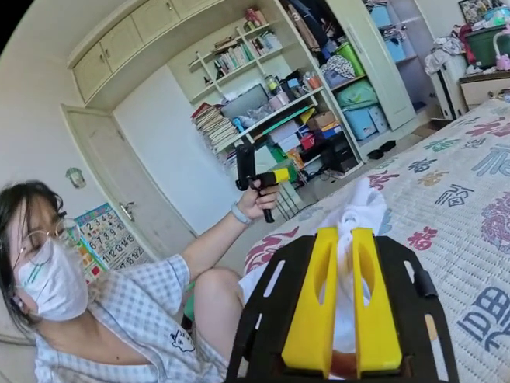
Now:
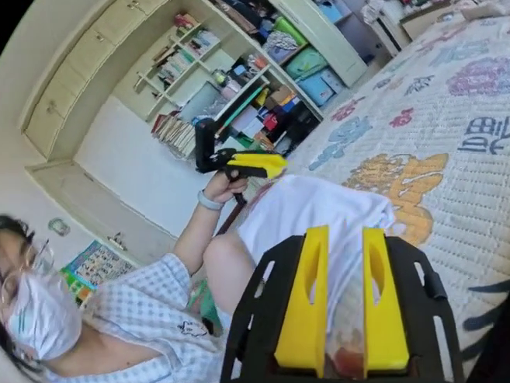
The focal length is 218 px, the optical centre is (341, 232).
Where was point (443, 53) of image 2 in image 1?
[492, 156]
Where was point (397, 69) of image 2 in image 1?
[440, 151]
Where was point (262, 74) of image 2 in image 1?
[313, 95]
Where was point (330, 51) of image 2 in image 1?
[384, 90]
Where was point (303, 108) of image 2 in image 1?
[342, 139]
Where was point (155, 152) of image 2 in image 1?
[190, 136]
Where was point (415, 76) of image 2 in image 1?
[455, 180]
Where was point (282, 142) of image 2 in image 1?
[313, 164]
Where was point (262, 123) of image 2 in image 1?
[299, 141]
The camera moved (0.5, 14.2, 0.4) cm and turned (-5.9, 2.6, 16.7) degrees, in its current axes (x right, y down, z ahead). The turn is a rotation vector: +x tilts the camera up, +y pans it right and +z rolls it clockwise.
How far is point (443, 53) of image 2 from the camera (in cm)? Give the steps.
Match in image 1: (492, 156)
Lens distortion: too large to triangulate
Estimated depth ≈ 41.2 cm
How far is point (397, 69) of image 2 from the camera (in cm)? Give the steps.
Match in image 1: (440, 151)
Lens distortion: too large to triangulate
Estimated depth ≈ 56.1 cm
